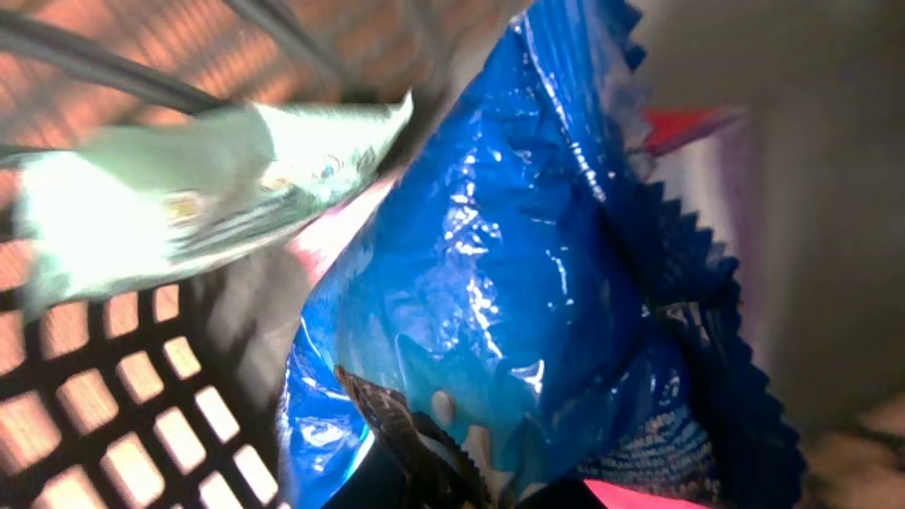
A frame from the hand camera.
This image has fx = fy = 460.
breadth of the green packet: 48 millimeters
